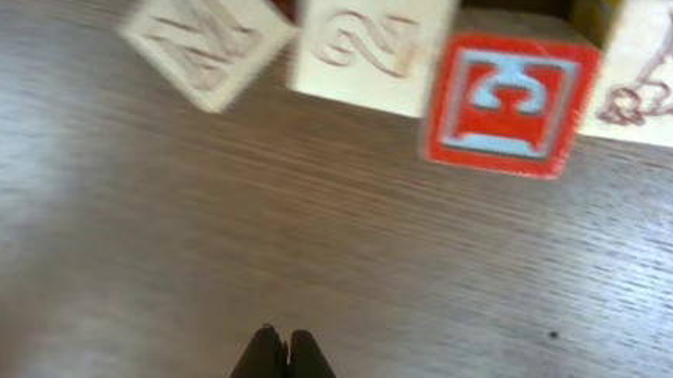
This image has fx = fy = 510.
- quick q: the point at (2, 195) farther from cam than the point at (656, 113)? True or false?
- True
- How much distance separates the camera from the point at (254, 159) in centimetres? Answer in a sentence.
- The point at (254, 159) sits about 16.1 cm away.
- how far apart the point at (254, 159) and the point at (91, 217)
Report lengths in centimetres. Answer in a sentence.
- The distance is about 7.2 cm.
